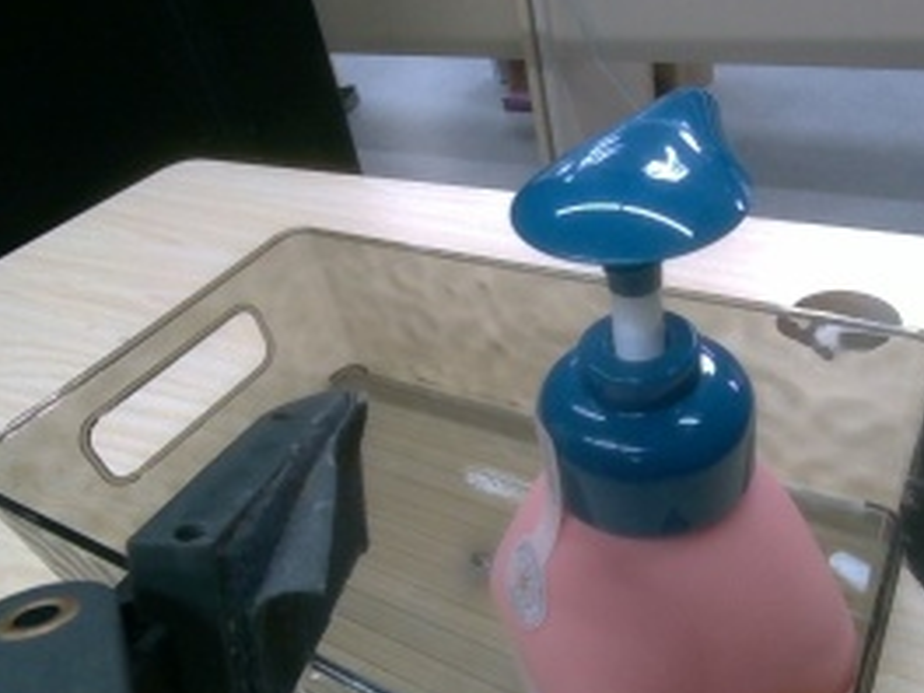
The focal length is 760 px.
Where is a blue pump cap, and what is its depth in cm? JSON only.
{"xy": [635, 197], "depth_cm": 10.2}
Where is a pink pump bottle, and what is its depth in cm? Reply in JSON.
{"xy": [666, 593], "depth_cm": 12.8}
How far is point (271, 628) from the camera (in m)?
0.07
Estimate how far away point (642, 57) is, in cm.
155.9
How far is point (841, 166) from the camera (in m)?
1.81
